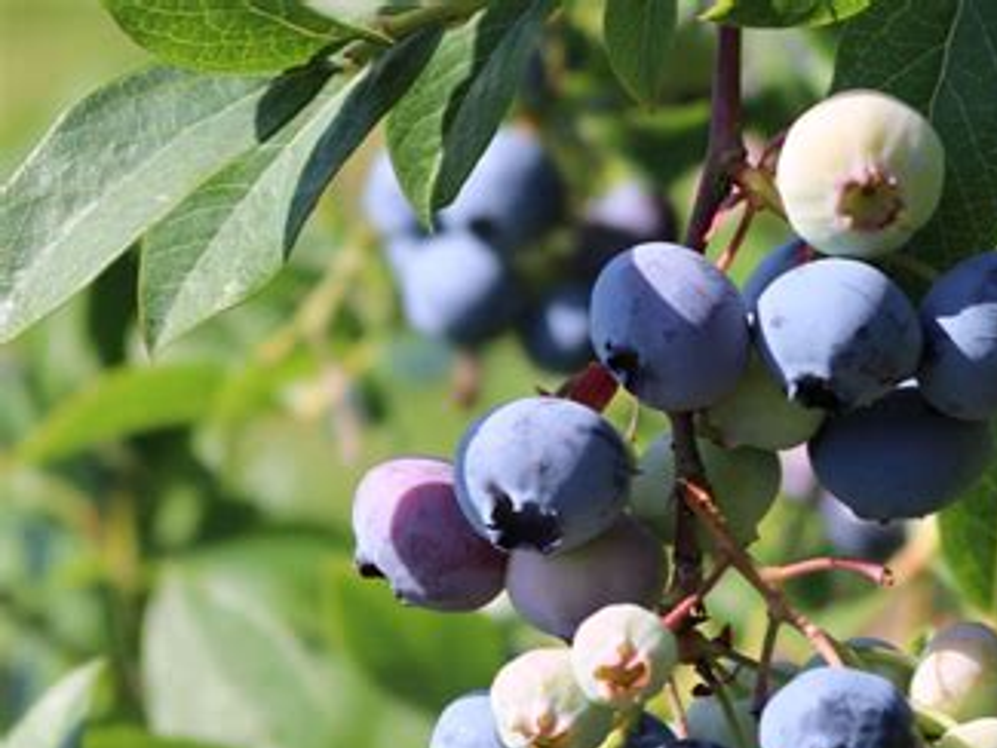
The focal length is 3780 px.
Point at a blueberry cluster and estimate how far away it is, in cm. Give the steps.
Location: (510, 249)
Edge pixels: (388, 252), (673, 231)
Size in pixels = √((673 - 388)² + (252 - 231)²) = 286 px
Real size ≈ 3.8 cm
Distance = focal length × real size / size in pixels = 3780 × 3.8 / 286 = 50.2 cm
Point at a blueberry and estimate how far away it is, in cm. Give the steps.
Location: (900, 458)
Edge pixels: (814, 461), (992, 452)
Size in pixels = √((992 - 814)² + (461 - 452)²) = 178 px
Real size ≈ 1.5 cm
Distance = focal length × real size / size in pixels = 3780 × 1.5 / 178 = 31.9 cm
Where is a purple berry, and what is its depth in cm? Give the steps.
Location: (541, 473)
Edge pixels: (455, 476), (630, 473)
Size in pixels = √((630 - 455)² + (476 - 473)²) = 175 px
Real size ≈ 1.4 cm
Distance = focal length × real size / size in pixels = 3780 × 1.4 / 175 = 30.2 cm
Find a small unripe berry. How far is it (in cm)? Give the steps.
Location: (860, 173)
Edge pixels: (792, 228), (924, 118)
Size in pixels = √((924 - 792)² + (228 - 118)²) = 172 px
Real size ≈ 1.4 cm
Distance = focal length × real size / size in pixels = 3780 × 1.4 / 172 = 30.8 cm
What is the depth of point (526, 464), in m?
0.307
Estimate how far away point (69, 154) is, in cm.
33.9
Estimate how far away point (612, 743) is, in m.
0.323
